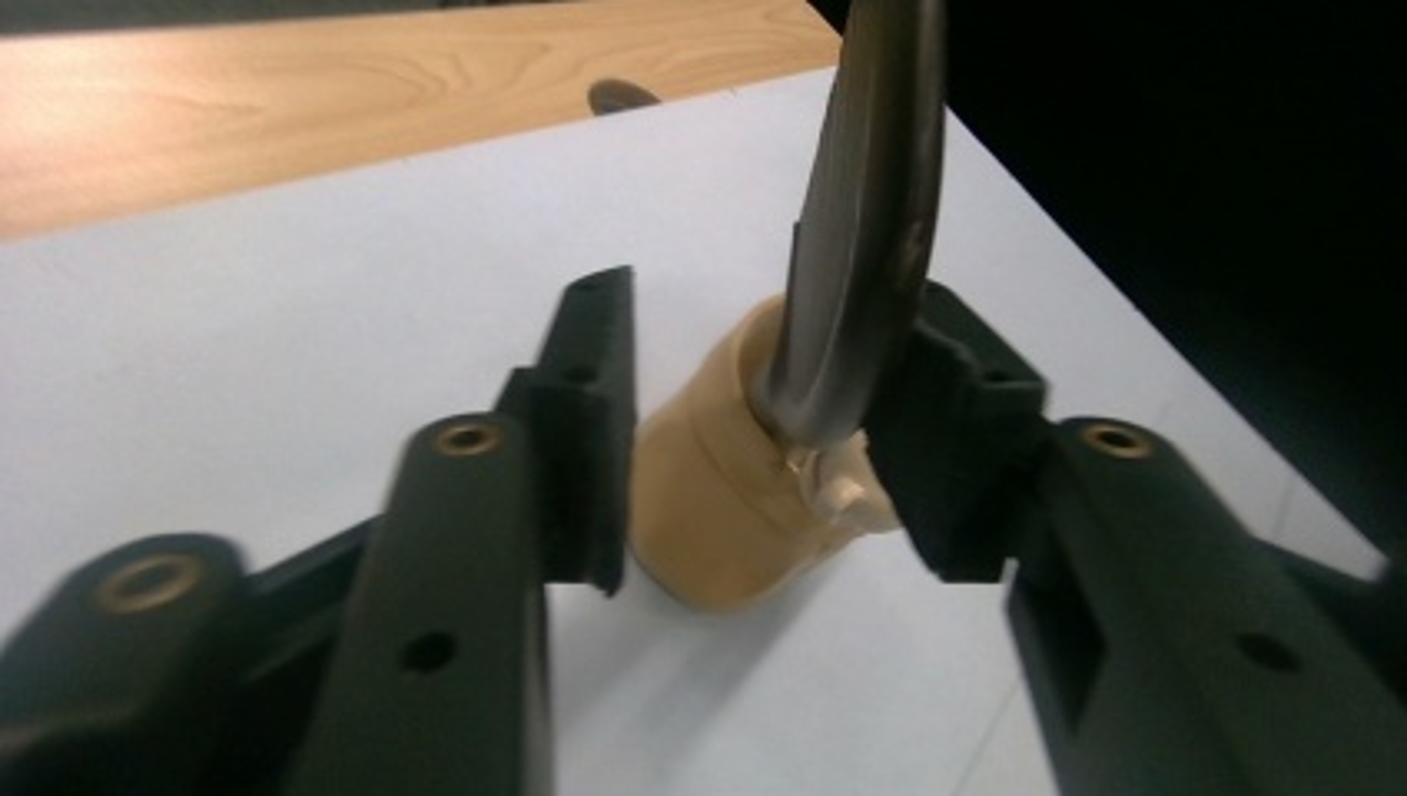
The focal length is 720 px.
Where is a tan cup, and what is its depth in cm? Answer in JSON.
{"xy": [731, 499], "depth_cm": 19.0}
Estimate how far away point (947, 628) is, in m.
0.275
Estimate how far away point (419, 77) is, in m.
0.324
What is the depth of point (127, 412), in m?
0.187
